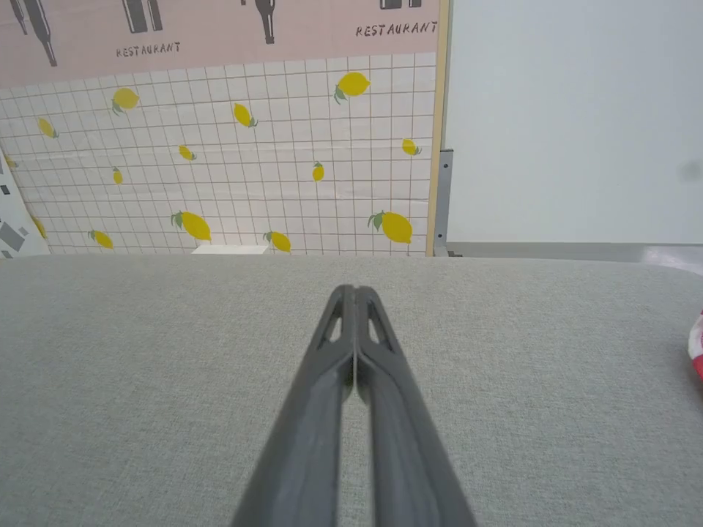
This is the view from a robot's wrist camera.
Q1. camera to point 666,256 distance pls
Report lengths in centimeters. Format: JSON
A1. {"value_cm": 108.2}

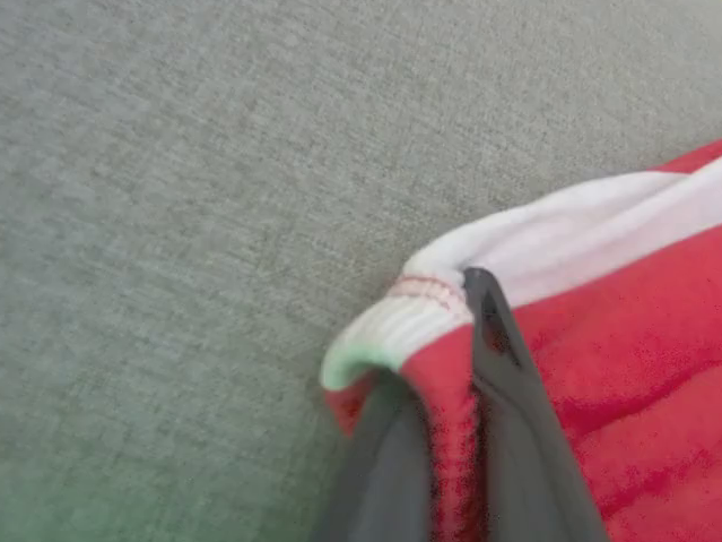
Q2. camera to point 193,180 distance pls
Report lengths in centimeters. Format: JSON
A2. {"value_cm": 10.5}

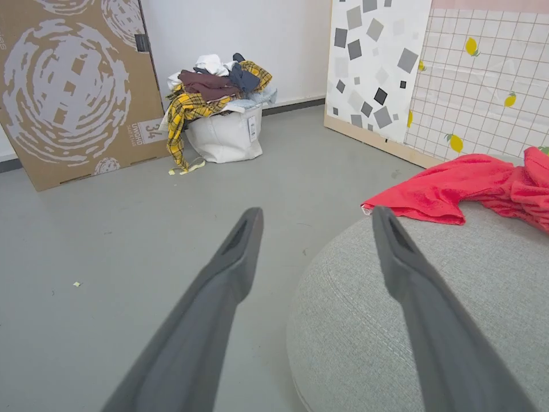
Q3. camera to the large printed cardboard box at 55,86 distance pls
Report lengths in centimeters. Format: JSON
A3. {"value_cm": 105.8}

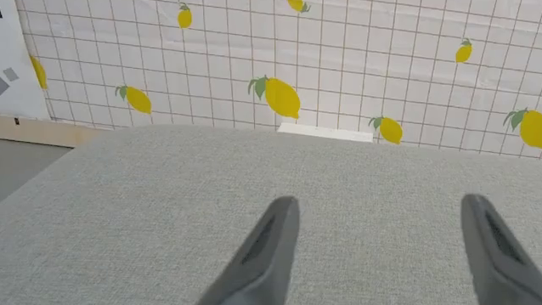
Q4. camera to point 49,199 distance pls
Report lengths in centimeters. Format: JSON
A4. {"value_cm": 38.1}

